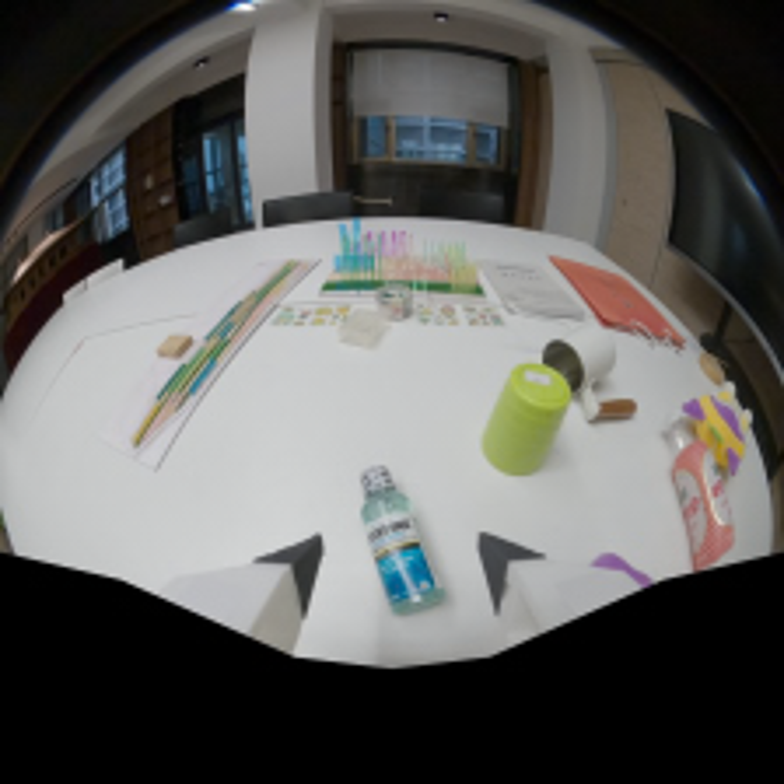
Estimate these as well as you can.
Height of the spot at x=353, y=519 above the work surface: 0 mm
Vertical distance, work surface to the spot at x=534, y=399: 90 mm
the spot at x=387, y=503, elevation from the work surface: 42 mm
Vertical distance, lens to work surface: 247 mm
